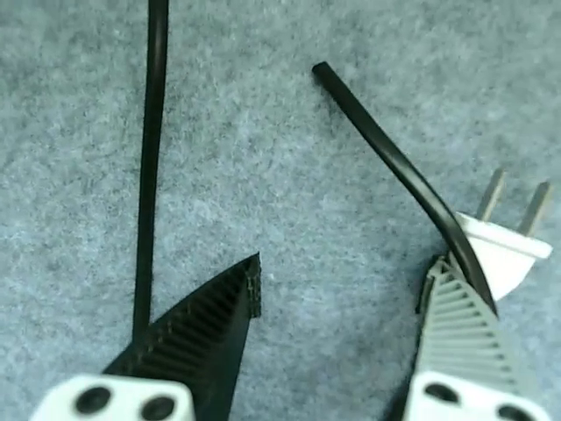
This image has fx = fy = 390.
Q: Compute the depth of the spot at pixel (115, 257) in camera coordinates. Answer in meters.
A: The depth is 0.134 meters.
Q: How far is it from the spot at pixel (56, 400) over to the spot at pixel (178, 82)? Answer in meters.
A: Around 0.091 meters.
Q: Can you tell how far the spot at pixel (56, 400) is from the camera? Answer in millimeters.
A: Roughly 71 millimeters.
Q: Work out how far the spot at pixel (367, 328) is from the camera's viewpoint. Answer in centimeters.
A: Estimated at 12.6 centimeters.
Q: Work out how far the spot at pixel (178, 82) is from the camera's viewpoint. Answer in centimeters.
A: I'd estimate 12.4 centimeters.
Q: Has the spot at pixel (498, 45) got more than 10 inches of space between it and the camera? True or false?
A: false
